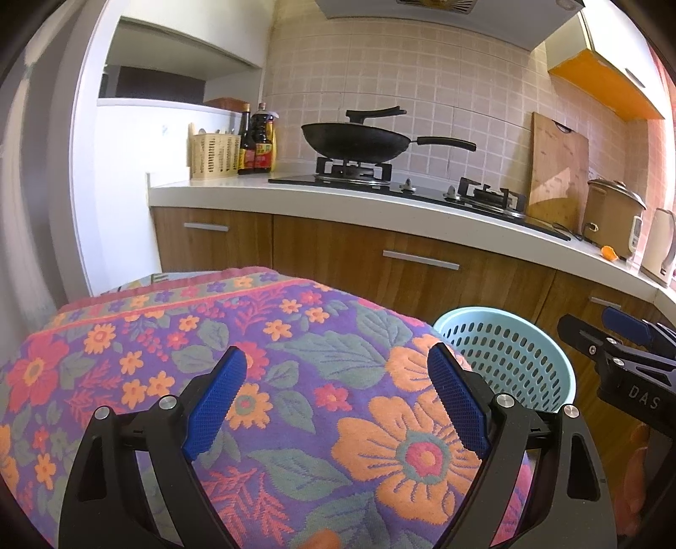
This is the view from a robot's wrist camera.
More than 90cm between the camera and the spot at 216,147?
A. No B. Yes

A. No

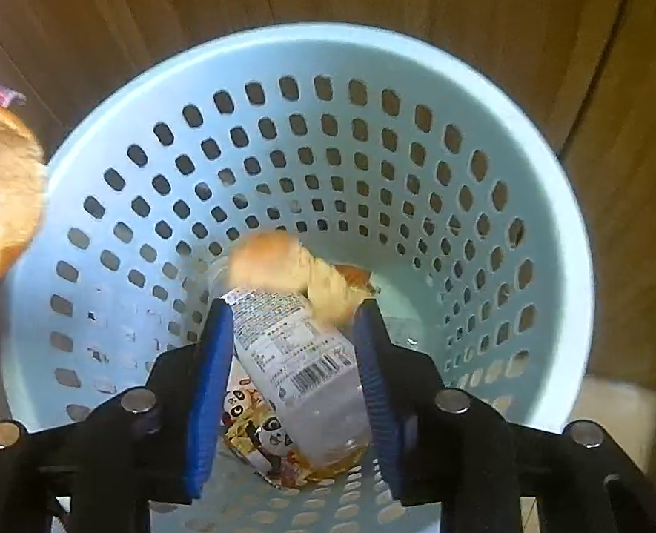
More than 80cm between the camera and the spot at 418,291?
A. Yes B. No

B. No

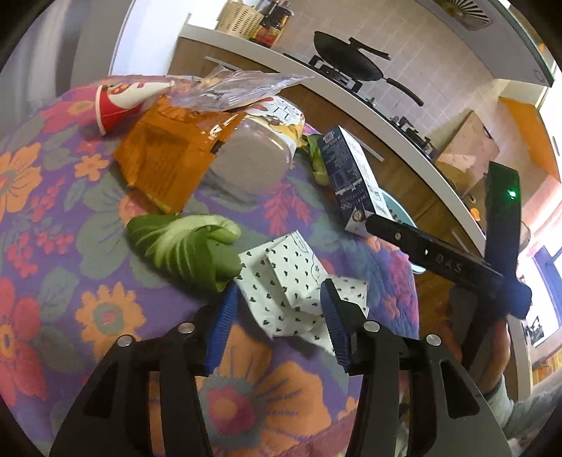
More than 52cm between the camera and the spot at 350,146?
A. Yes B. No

B. No

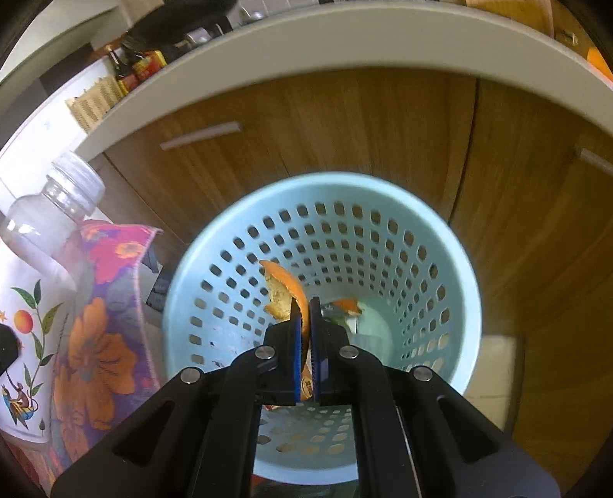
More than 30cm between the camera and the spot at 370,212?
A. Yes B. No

B. No

